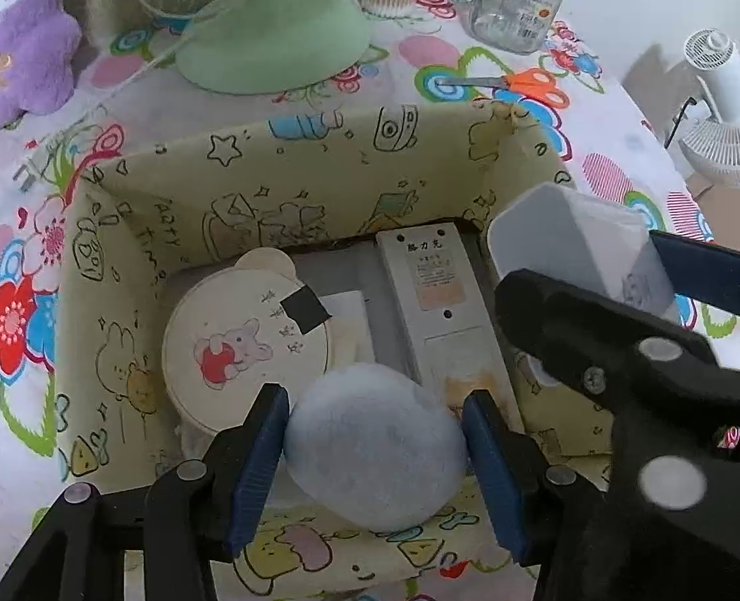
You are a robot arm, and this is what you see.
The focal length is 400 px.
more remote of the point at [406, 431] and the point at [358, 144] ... The point at [358, 144]
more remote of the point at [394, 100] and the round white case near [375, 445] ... The point at [394, 100]
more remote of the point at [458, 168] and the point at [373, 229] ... The point at [373, 229]
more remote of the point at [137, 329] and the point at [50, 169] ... The point at [50, 169]
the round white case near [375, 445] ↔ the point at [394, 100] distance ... 10.2 inches
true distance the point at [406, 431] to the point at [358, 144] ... 4.2 inches
